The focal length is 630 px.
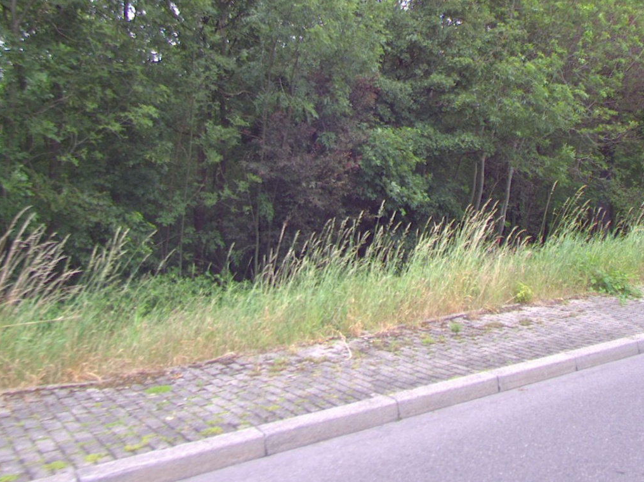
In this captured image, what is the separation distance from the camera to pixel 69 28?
10474 mm

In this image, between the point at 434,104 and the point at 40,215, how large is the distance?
9111mm

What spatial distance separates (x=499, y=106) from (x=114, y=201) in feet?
30.6

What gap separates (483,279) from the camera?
7.30 meters

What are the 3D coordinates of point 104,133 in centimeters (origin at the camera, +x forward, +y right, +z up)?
(1124, -394, 187)

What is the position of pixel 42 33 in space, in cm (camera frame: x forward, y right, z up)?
(1033, -473, 337)

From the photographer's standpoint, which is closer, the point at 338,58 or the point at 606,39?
the point at 338,58

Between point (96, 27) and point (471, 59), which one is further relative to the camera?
point (471, 59)

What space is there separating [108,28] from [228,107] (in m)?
6.38

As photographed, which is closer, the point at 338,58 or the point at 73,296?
the point at 73,296

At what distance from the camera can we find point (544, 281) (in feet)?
24.7

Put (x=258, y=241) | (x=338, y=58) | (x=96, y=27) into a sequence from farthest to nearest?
(x=258, y=241) → (x=338, y=58) → (x=96, y=27)

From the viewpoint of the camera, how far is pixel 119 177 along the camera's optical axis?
10934 millimetres

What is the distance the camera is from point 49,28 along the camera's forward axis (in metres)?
11.6

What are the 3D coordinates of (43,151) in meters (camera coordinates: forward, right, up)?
(10.94, -4.91, 1.53)

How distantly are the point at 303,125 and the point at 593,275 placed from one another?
6.96 m

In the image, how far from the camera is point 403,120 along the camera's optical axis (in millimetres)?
14798

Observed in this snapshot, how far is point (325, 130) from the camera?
13.5 meters

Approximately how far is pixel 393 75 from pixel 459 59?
1587 mm

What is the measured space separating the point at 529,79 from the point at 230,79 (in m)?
6.77

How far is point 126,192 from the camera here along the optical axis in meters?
11.1

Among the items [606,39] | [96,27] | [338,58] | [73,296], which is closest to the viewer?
[96,27]

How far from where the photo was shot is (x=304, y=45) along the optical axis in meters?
10.7
